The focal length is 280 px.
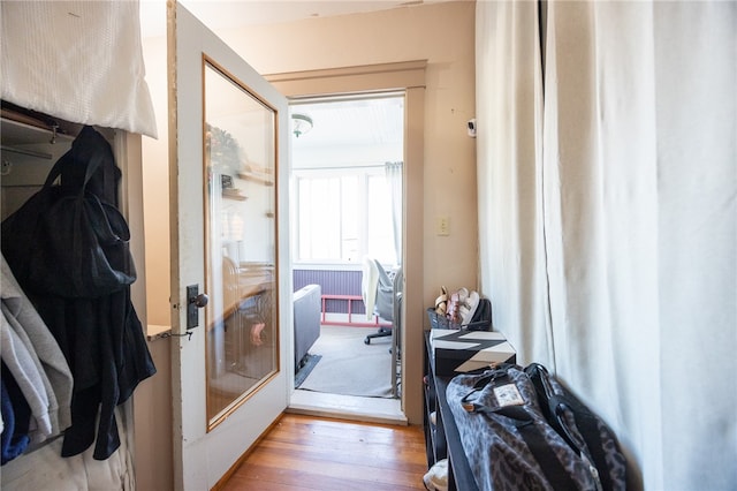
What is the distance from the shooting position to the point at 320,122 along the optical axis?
321 cm

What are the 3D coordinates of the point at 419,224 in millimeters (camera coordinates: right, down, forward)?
(313, -130, 1731)

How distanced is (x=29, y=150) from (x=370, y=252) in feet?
11.3

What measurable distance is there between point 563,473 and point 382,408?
1439 millimetres

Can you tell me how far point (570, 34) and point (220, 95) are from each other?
1.42 m

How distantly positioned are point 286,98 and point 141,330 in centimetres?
152

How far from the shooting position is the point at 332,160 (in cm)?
408

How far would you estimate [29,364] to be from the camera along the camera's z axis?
70 centimetres

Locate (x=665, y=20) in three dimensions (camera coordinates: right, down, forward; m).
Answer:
(0.49, -0.37, 0.47)

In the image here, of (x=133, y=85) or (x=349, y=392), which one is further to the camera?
(x=349, y=392)

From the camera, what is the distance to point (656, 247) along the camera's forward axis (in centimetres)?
49

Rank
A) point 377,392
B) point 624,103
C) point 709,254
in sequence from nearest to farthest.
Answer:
point 709,254 < point 624,103 < point 377,392

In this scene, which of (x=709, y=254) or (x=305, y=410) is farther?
(x=305, y=410)

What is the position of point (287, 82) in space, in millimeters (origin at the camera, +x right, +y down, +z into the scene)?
(-520, -1044, 1818)

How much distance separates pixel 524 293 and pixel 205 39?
5.37 feet

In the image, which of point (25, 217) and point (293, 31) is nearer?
point (25, 217)

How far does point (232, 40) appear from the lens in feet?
6.12

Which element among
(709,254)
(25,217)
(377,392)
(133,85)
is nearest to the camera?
(709,254)

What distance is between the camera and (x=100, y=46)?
2.87ft

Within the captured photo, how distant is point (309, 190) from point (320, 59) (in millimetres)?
2581

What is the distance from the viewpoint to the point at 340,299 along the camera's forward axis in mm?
4047

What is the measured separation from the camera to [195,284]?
1150 millimetres

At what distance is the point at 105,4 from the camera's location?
0.88 meters
